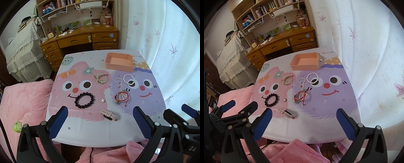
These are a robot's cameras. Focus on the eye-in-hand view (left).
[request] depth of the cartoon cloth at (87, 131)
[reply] 28.4 cm
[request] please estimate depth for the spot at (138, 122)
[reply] 8.5 cm
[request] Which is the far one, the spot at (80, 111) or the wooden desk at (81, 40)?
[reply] The wooden desk at (81, 40)
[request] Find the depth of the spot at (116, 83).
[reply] 41.2 cm
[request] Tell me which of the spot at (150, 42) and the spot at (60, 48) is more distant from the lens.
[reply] The spot at (60, 48)
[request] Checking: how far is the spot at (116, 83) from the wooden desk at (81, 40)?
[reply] 81.8 cm
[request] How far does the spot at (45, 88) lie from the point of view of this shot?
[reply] 58.7 cm
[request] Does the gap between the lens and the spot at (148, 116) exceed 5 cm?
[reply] Yes
